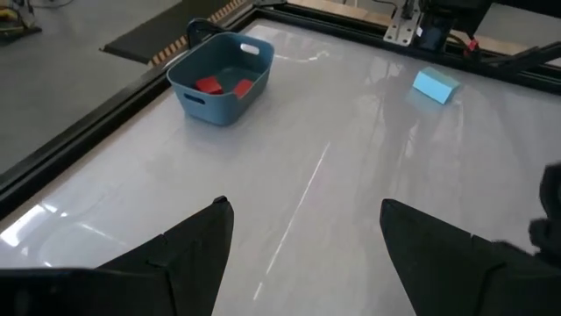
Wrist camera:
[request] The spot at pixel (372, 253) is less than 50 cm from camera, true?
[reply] yes
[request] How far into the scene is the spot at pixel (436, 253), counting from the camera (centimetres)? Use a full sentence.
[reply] The spot at pixel (436, 253) has a depth from the camera of 7.4 cm.
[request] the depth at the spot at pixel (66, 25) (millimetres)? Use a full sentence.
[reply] Looking through the camera, the spot at pixel (66, 25) is about 2316 mm away.
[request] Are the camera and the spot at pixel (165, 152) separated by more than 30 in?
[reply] no
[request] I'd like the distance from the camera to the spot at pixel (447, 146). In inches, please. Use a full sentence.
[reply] The spot at pixel (447, 146) has a depth from the camera of 15.8 in.
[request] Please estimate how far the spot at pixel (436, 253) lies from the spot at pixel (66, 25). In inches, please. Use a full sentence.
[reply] From the spot at pixel (436, 253) to the spot at pixel (66, 25) it is 122.4 in.
